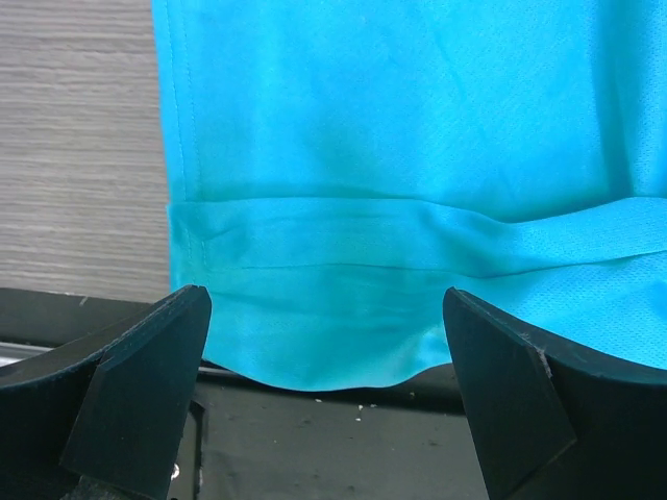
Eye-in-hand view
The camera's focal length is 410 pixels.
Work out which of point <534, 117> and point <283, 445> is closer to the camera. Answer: Point <534, 117>.
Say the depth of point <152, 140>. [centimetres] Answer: About 21.0 cm.
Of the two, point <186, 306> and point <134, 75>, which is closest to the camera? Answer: Point <186, 306>.
